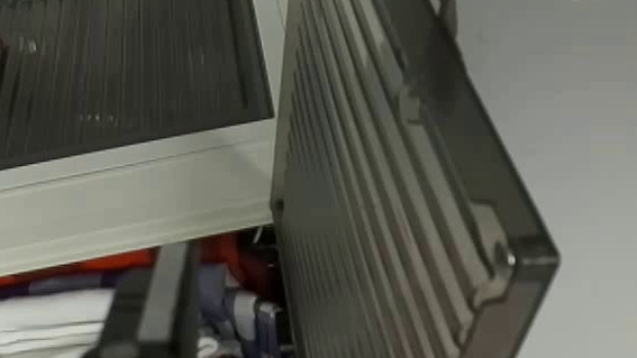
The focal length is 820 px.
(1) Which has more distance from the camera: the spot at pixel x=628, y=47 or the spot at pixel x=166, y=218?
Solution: The spot at pixel x=628, y=47
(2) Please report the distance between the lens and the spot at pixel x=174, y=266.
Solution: 14 centimetres
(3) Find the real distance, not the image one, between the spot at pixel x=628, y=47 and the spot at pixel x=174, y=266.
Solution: 88 centimetres
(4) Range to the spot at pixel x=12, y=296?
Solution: 43 centimetres
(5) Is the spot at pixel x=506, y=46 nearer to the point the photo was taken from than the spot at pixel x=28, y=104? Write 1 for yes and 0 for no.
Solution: 0
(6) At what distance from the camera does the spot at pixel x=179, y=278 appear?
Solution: 14 centimetres
